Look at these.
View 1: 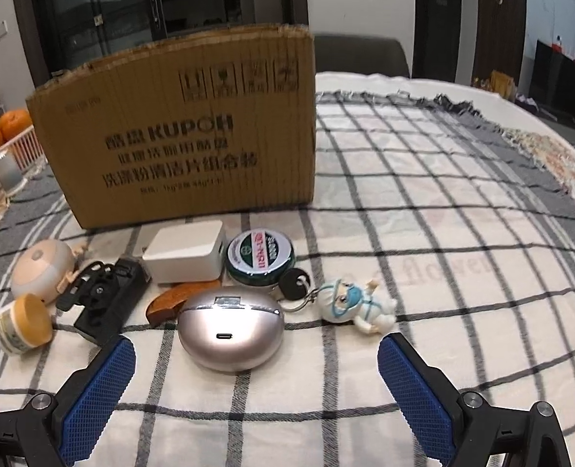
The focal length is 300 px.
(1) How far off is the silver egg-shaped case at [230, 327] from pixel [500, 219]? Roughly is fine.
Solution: 29 centimetres
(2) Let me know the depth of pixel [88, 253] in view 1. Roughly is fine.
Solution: 23 centimetres
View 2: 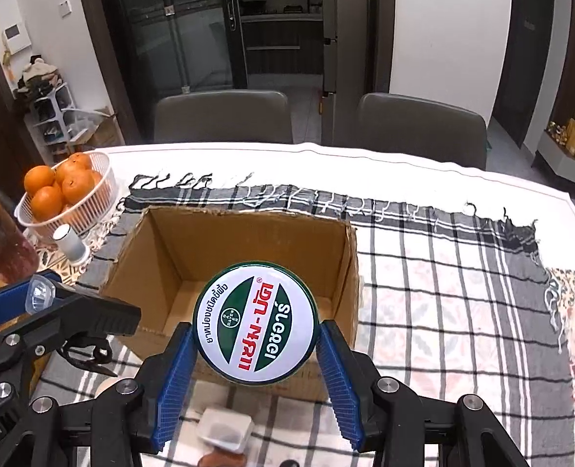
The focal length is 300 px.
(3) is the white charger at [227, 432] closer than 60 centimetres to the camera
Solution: Yes
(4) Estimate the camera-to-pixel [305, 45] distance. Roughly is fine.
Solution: 283 centimetres
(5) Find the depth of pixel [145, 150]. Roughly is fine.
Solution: 71 centimetres
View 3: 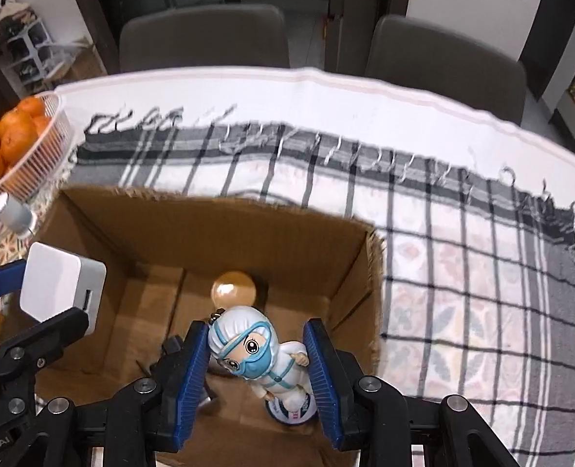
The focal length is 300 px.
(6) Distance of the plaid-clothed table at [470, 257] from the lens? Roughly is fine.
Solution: 32 centimetres
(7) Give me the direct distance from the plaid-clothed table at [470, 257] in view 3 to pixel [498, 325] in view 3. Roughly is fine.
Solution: 9 centimetres
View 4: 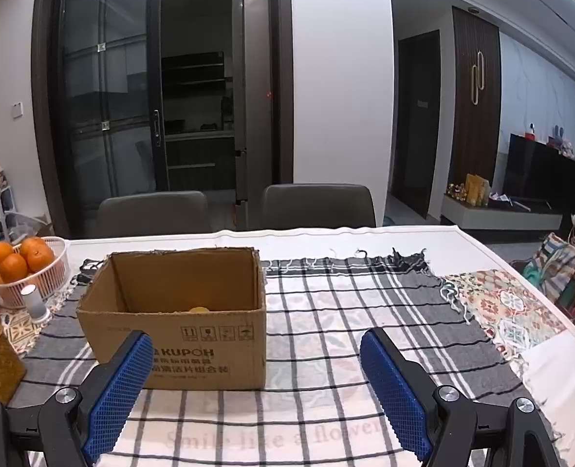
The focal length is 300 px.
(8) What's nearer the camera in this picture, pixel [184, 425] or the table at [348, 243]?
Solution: Pixel [184, 425]
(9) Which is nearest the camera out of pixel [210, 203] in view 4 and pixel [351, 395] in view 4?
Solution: Pixel [351, 395] in view 4
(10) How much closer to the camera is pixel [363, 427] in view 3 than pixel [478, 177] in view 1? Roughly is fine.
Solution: 26 centimetres
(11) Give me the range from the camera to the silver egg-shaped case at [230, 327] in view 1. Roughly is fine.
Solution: 15 centimetres
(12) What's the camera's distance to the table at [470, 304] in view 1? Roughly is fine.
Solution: 19 centimetres
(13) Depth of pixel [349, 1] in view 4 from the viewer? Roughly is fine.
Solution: 129 centimetres
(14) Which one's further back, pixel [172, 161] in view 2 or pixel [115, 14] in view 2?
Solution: Pixel [115, 14] in view 2
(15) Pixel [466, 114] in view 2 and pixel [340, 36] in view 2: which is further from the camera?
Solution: Pixel [340, 36] in view 2
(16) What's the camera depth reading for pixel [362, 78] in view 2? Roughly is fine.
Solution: 148 centimetres
